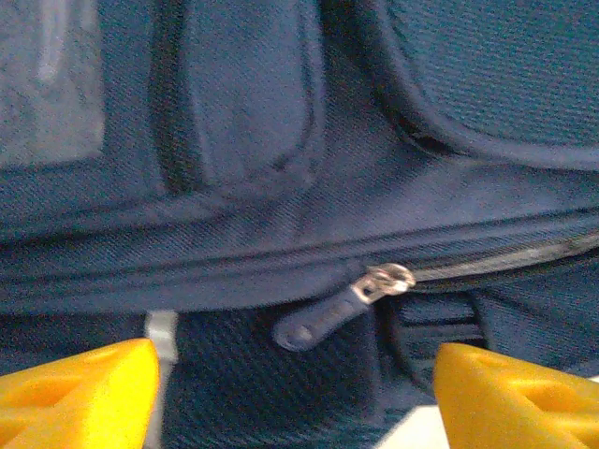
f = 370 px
(1) Where is the zip @ x=328, y=318 left-right relative to the gripper fingers, and how far?
Solution: right: 0.4 inches
(2) How far from the camera would you say the zip @ x=328, y=318 is?
Solution: about 4.3 inches
